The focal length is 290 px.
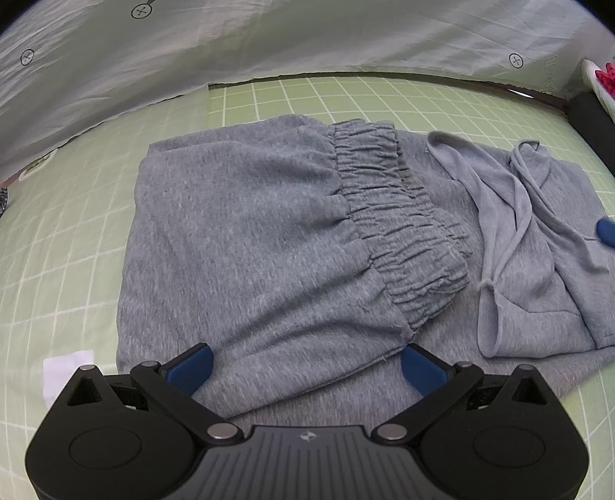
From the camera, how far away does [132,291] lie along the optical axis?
0.15m

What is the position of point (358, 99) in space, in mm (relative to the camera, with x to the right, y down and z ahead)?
(62, -218, 293)

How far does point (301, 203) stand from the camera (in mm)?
166

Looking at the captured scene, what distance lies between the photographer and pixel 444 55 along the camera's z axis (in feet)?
1.00

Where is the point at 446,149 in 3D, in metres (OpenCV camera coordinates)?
(0.126, -0.118, 0.218)

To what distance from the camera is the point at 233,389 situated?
0.411 feet

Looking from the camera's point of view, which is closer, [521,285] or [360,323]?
[360,323]

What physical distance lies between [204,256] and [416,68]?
417 millimetres

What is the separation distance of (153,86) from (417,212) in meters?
0.39

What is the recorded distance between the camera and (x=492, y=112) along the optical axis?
311mm

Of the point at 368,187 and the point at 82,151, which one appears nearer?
the point at 368,187

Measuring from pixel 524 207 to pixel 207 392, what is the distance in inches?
9.89

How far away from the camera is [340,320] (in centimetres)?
13.6

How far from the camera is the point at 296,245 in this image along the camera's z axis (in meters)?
0.16

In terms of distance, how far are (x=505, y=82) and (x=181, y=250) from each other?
56.0 centimetres

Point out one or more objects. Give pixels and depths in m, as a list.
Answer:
- grey trousers (246, 239): 0.165 m
- green grid mat (69, 246): 0.190 m
- white backdrop sheet (307, 34): 0.283 m

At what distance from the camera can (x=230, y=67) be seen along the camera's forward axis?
0.31 m

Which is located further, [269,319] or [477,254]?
[477,254]
